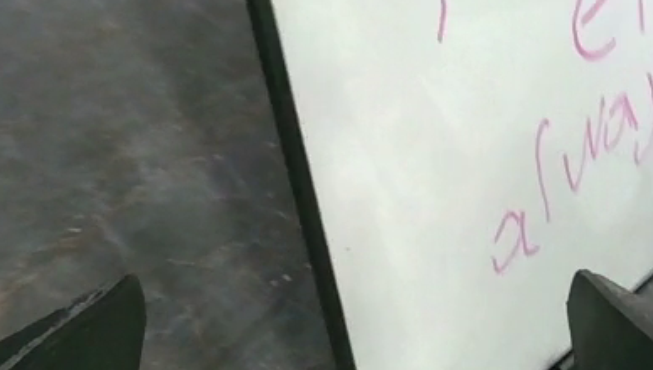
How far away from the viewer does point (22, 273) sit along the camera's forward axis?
327mm

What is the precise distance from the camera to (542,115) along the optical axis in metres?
0.290

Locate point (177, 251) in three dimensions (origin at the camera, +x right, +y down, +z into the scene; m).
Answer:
(-0.071, 0.032, 0.353)

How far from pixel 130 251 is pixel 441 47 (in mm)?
185

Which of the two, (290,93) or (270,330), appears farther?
(270,330)

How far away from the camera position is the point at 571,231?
336 millimetres

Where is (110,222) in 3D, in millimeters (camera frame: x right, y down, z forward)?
(-101, 18, 349)

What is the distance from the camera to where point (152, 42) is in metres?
0.395

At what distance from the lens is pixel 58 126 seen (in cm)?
35.9

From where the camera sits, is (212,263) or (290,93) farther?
(212,263)

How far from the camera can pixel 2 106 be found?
0.355 metres

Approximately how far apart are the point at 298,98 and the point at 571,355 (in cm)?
24.3

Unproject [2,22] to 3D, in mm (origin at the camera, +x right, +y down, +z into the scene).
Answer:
(-161, -81, 373)

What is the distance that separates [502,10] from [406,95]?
0.052m

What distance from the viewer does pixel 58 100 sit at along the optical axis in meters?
0.365

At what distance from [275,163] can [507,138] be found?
147 mm

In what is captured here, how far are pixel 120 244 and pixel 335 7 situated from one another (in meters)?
0.188

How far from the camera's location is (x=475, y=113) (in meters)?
0.260

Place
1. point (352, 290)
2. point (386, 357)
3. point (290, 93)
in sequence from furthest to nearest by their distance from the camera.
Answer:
point (386, 357)
point (352, 290)
point (290, 93)

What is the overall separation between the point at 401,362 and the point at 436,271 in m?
0.037

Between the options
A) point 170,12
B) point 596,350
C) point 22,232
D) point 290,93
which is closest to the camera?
point 596,350

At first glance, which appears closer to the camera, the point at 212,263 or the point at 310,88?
the point at 310,88

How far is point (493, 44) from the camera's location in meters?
0.256
